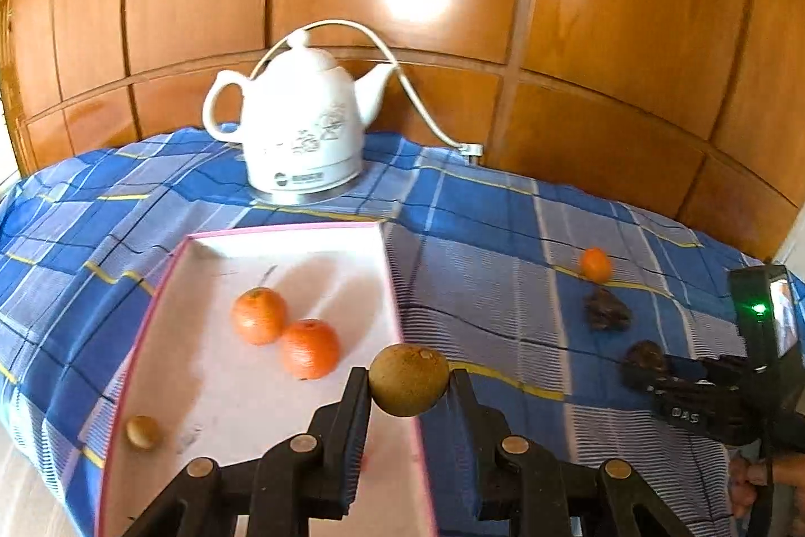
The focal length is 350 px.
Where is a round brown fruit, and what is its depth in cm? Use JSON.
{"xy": [410, 378], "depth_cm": 10.7}
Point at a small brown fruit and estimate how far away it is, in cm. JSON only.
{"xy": [143, 432], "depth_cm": 15.1}
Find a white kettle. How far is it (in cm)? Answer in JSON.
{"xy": [297, 121], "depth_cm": 31.5}
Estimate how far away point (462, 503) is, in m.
0.17
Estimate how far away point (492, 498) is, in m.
0.06
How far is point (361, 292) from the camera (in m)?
0.28
